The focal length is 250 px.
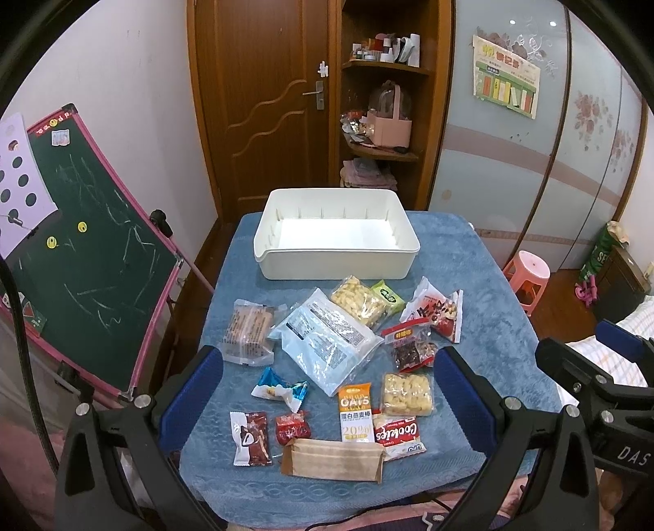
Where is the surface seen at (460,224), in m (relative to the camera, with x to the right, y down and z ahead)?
(0.401, -0.158, 0.657)

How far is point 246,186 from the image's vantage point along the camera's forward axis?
164.8 centimetres

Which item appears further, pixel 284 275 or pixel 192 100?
pixel 192 100

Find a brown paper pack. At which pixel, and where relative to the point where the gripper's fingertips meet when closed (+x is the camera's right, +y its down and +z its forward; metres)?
(333, 458), offset (0.011, 0.187, 0.120)

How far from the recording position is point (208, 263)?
1.512 metres

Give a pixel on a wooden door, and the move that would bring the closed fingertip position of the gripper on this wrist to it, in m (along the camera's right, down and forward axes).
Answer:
[266, 102], offset (-0.358, -1.100, 1.105)

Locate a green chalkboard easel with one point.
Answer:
(82,262)

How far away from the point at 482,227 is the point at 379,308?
1.139 metres

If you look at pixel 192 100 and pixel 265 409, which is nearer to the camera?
pixel 265 409

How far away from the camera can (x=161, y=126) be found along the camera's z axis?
89.6cm

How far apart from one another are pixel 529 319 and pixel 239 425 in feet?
5.585

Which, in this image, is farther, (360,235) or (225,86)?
(225,86)

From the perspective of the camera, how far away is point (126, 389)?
0.427 m

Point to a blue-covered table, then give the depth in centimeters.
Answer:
[482, 294], 46.9 centimeters

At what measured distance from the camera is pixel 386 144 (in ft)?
3.359

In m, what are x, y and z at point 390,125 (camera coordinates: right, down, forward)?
(0.291, -0.681, 0.951)

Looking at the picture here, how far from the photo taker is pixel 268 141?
1426 millimetres

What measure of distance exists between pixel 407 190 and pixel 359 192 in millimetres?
667

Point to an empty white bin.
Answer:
(335,245)

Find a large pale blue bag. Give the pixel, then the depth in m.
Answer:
(327, 335), 0.377 m

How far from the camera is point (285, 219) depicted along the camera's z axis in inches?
25.84

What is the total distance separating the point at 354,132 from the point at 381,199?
0.830m

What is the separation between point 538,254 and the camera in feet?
4.341
